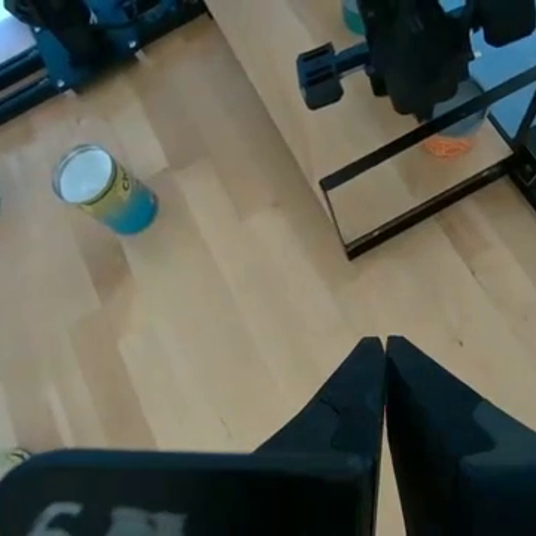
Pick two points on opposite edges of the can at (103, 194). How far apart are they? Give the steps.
Real size ≈ 5.9 cm
Edge pixels: (92, 214), (121, 165)
Size in pixels = √((121 - 92)² + (214 - 165)²) = 57 px
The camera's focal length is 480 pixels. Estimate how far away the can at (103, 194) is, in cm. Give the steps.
Distance = focal length × real size / size in pixels = 480 × 5.9 / 57 = 49.7 cm
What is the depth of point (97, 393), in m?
0.525
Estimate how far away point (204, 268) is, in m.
0.551
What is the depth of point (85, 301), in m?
0.559
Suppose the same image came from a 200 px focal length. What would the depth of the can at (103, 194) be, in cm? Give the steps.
Distance = focal length × real size / size in pixels = 200 × 5.9 / 57 = 20.7 cm
